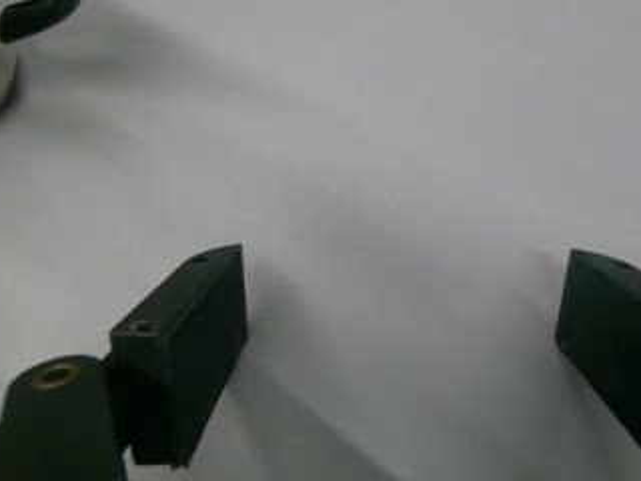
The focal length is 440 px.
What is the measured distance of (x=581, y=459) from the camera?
0.085 m

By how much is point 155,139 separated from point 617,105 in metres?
0.149

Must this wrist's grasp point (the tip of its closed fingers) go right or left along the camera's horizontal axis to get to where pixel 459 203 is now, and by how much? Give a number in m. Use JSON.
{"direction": "right", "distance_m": 0.020}

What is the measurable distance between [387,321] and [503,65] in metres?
0.104

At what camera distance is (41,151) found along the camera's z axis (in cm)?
13.7

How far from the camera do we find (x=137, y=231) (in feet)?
0.395

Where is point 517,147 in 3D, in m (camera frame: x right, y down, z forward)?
(0.060, -0.029, 0.128)

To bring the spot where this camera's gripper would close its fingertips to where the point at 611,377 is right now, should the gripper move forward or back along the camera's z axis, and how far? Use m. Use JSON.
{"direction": "back", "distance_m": 0.041}

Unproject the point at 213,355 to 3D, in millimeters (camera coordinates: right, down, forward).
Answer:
(-18, 19, 75)

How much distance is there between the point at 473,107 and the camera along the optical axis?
0.450 feet

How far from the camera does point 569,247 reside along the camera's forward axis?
110 millimetres

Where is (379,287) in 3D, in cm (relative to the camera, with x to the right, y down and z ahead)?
(1.5, 1.2, 10.8)

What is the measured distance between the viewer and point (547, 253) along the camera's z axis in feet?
0.359

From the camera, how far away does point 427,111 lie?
13.7cm

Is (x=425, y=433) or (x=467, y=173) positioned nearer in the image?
(x=425, y=433)

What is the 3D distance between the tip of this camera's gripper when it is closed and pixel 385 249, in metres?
0.005

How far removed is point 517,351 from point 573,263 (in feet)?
0.090

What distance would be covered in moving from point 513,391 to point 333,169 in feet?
0.247

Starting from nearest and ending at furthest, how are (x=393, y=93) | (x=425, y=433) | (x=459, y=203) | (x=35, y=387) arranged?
(x=35, y=387) → (x=425, y=433) → (x=459, y=203) → (x=393, y=93)

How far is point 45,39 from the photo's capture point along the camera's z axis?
163mm

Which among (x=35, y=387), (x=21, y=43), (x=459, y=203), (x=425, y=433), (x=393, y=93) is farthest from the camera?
(x=21, y=43)

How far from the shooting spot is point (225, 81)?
148 mm

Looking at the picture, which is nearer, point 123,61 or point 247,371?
point 247,371

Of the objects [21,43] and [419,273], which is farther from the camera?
[21,43]

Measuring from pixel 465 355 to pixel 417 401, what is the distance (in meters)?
0.016

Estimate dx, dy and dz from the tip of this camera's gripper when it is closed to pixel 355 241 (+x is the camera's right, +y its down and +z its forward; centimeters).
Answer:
(-1.0, -0.6, 0.4)

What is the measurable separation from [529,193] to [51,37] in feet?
0.564
